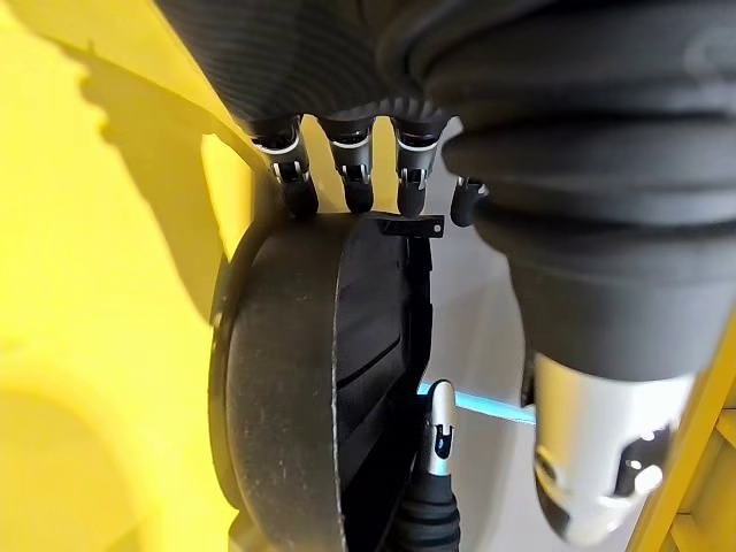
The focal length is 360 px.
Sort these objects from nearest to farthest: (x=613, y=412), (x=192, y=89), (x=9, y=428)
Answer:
(x=613, y=412) < (x=9, y=428) < (x=192, y=89)

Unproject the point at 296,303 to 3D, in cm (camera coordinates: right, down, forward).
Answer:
(-2.3, 0.2, 10.4)

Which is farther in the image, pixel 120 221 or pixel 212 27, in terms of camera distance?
pixel 120 221

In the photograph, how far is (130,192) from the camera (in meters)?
0.080

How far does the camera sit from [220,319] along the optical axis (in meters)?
0.108

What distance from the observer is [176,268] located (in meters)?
0.093

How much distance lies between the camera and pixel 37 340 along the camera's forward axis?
2.70 inches

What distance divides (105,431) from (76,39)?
8.1 cm

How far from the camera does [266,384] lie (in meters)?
0.101

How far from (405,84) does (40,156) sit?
0.067 m

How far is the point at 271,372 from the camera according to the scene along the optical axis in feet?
0.331

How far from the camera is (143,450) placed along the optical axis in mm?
92

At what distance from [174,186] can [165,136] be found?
11 millimetres

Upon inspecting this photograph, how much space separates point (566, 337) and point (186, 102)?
3.88 inches

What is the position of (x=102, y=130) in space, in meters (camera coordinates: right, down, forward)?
(-0.056, -0.034, 0.074)

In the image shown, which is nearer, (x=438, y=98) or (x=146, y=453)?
(x=438, y=98)

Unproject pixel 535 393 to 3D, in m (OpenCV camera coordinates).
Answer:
(0.023, 0.014, 0.052)

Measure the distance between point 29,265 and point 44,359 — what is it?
0.73 inches

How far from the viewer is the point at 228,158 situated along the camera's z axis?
0.341 ft

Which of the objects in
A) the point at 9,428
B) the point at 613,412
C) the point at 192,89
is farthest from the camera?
the point at 192,89

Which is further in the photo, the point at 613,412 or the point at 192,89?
the point at 192,89

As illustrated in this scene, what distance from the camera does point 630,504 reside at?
0.048m
